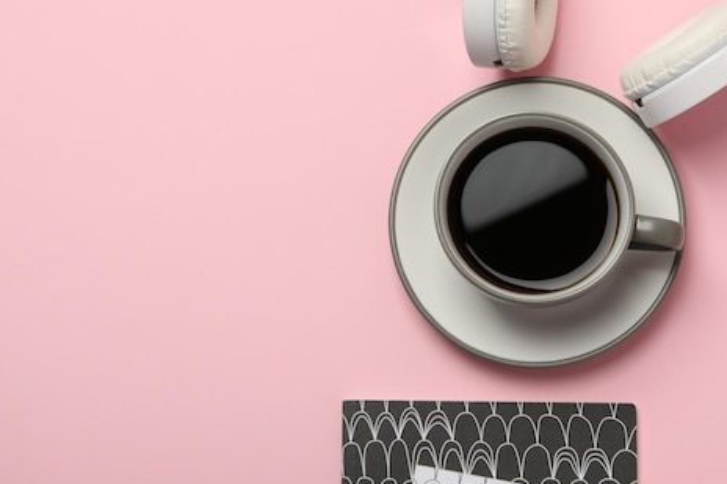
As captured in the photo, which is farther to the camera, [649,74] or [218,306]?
[218,306]

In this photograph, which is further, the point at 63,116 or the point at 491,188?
the point at 63,116

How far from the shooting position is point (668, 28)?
806 mm

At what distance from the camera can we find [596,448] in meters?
0.81

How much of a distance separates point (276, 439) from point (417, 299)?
18 cm

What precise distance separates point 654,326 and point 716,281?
0.19 feet

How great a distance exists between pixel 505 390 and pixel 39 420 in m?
0.42

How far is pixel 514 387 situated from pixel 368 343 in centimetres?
12

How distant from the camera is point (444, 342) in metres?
0.84

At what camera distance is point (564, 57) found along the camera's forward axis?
0.82 meters

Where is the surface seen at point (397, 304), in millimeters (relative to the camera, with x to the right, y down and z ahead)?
(28, 52, 847)

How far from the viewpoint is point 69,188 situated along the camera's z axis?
0.90m

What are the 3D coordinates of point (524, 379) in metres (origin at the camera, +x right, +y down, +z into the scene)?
(0.13, 0.11, 0.83)

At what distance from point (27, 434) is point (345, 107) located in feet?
1.36

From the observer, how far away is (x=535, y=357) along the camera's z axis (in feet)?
2.60

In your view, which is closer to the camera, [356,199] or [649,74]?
[649,74]

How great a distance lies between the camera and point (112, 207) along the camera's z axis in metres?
0.90

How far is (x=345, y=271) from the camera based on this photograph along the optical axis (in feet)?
2.81

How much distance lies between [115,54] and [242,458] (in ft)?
1.22

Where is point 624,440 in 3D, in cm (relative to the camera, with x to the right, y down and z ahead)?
(20, 16, 81)

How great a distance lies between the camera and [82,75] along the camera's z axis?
0.90 m
